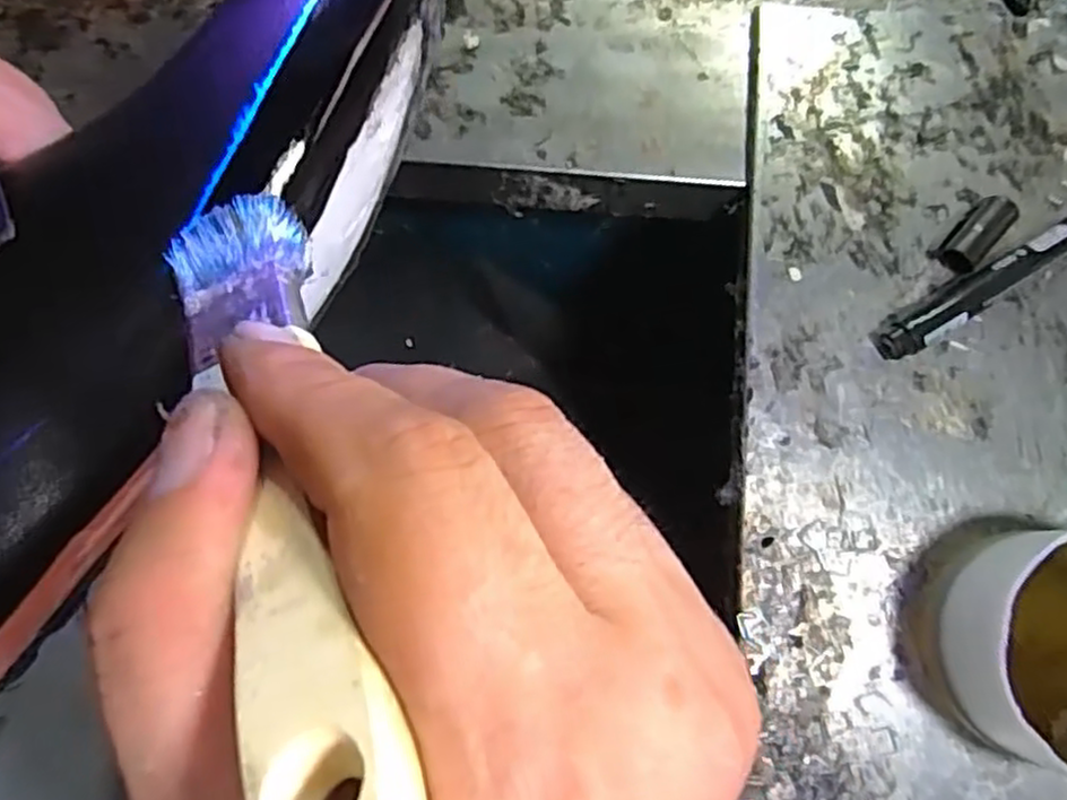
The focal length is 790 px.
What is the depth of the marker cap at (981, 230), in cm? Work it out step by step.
Edges: (1009, 198), (947, 268)
True span ≈ 4.2 cm
Apparent span = √((1009 - 947)² + (268 - 198)²) = 94 px
Depth = focal length · true span / apparent span = 790 · 4.2 / 94 = 35.3 cm
